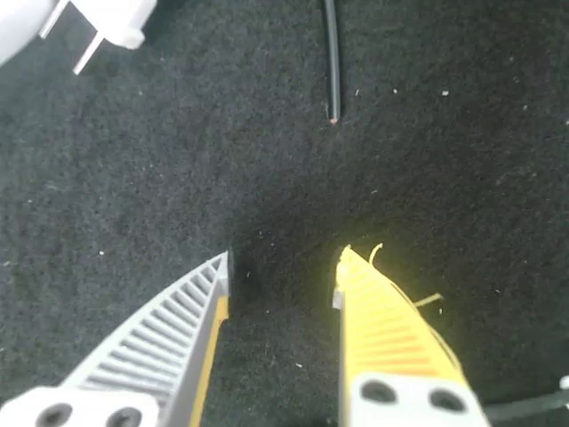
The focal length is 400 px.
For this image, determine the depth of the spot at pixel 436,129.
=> 12.3 cm.
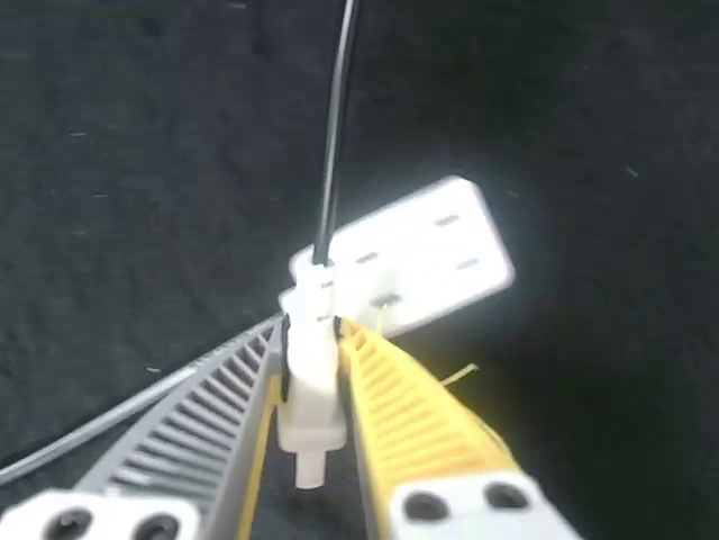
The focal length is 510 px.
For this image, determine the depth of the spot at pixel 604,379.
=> 15.0 cm.
